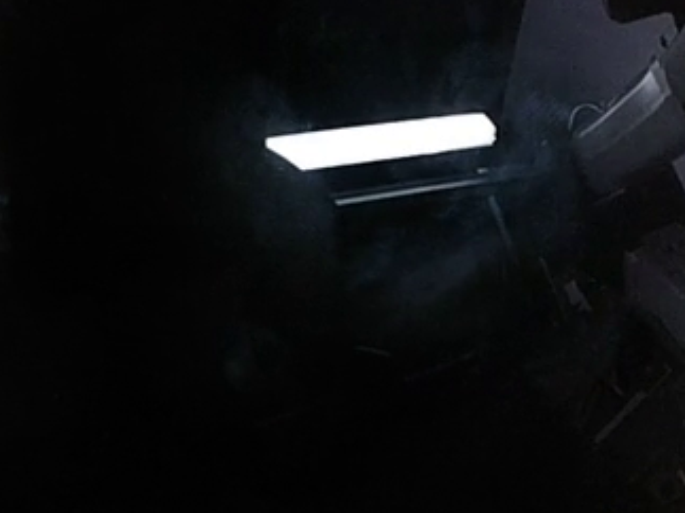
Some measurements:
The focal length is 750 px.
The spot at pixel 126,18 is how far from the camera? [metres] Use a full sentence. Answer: Looking through the camera, the spot at pixel 126,18 is about 0.041 m away.
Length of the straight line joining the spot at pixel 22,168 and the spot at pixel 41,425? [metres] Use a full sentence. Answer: Measured point to point, the spot at pixel 22,168 and the spot at pixel 41,425 are 0.017 m apart.
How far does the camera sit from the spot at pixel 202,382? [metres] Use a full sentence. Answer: The distance between the camera and the spot at pixel 202,382 comes out to 0.048 m.
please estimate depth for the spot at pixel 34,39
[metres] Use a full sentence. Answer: The range from the camera to the spot at pixel 34,39 is 0.040 m.
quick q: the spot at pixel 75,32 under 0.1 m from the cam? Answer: Yes.
